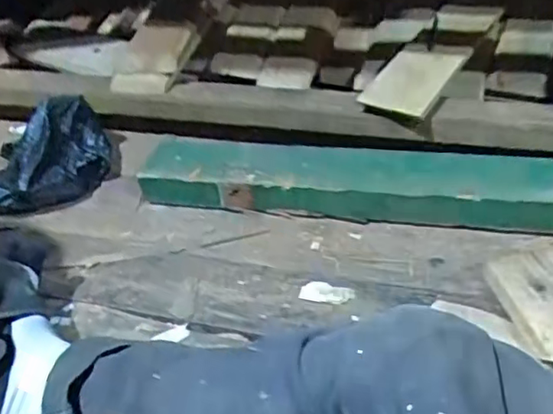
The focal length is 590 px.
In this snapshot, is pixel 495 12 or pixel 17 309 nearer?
pixel 17 309

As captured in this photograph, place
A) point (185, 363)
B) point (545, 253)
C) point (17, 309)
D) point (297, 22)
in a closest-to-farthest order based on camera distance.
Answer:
1. point (185, 363)
2. point (17, 309)
3. point (545, 253)
4. point (297, 22)

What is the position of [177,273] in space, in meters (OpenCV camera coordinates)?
(-0.138, 0.092, 0.819)

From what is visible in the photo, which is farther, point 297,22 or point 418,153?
point 297,22

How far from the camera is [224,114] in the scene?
1052mm

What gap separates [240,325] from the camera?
737 millimetres

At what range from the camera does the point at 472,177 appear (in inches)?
32.89

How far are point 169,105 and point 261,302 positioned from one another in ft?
1.584

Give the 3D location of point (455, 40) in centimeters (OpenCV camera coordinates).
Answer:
(33.1, -30.7, 107.6)

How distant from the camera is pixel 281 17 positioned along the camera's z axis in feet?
3.978

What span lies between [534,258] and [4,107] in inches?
41.05

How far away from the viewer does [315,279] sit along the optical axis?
31.26 inches

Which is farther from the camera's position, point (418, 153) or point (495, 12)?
point (495, 12)

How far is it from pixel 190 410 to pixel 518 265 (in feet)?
1.523

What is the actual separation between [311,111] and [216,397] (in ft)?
1.901

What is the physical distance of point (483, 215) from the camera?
818 mm

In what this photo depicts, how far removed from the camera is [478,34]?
44.10 inches

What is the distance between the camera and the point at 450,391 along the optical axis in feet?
1.376

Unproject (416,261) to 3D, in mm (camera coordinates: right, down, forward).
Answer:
(194, 76, 809)

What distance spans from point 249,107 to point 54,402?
0.598m

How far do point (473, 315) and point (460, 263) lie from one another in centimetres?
9.9

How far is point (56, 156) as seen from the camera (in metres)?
0.996

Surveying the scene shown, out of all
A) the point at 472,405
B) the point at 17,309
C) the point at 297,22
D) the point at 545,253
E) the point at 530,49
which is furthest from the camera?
the point at 297,22
